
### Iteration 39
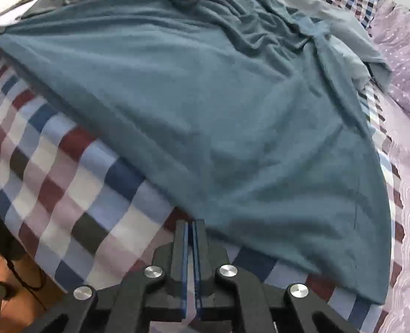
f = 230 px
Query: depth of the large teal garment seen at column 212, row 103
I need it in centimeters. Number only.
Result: 18.8
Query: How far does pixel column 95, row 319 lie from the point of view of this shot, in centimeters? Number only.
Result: 5.8

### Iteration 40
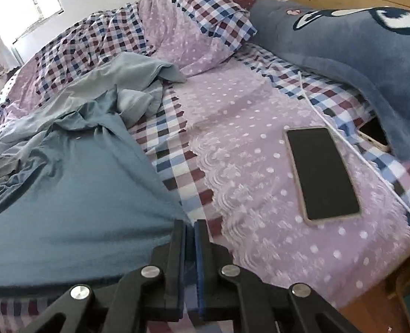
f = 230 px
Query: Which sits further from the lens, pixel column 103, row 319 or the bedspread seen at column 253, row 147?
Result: bedspread seen at column 253, row 147
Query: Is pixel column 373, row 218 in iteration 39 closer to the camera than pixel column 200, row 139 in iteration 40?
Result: Yes.
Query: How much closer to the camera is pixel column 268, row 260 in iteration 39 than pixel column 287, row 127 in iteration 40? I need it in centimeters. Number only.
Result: 22.8

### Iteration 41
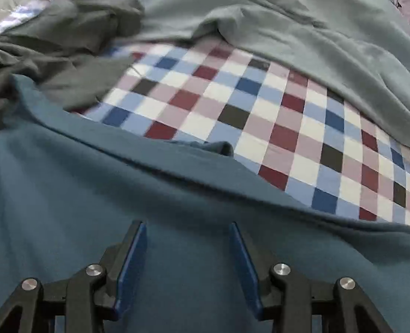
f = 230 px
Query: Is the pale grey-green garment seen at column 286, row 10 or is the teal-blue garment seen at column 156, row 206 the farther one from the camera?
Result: pale grey-green garment
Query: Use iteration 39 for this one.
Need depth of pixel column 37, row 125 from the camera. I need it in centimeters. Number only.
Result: 15.3
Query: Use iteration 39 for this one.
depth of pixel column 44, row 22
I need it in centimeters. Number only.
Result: 22.2
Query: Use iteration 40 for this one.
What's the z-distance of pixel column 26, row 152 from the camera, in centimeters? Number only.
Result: 57.9
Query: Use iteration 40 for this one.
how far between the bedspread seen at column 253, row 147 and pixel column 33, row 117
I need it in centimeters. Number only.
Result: 85.2
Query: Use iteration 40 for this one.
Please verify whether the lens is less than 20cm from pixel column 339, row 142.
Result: No.
